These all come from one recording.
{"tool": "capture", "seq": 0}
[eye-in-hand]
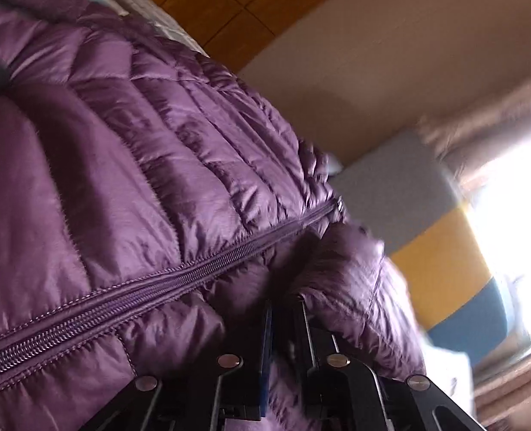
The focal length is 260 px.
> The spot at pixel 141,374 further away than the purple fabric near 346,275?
no
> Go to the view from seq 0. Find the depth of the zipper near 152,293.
That's 3.5 inches.
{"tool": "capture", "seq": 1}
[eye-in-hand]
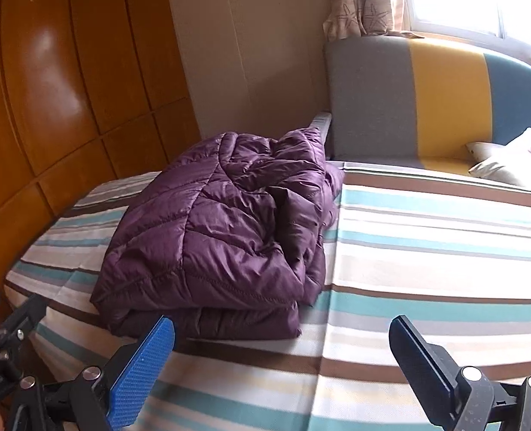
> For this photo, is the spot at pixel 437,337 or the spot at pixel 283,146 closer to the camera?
The spot at pixel 437,337 is the nearer one.
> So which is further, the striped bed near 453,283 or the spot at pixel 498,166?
The spot at pixel 498,166 is further.
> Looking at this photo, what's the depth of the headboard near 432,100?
About 32.6 inches from the camera.
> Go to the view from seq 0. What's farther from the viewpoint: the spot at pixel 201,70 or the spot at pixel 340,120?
The spot at pixel 340,120 is farther.
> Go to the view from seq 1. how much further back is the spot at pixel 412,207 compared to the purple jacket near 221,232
About 4.5 inches further away.
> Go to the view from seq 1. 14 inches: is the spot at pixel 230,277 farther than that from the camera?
no
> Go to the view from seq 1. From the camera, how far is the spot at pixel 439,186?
Somewhere near 14.6 inches.
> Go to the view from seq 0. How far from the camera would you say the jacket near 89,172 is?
It's about 3.4 inches away.
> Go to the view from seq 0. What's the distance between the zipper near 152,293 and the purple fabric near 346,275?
About 4.0 inches, straight-line.
